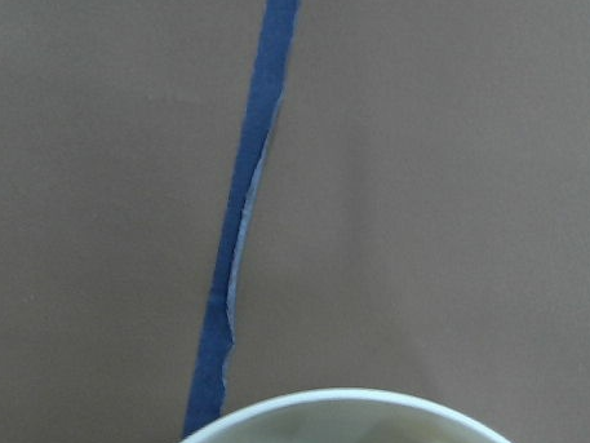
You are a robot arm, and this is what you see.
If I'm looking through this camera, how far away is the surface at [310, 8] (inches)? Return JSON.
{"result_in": 7.1}
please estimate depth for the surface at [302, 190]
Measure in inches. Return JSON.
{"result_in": 7.0}
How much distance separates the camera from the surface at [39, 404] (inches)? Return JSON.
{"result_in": 6.8}
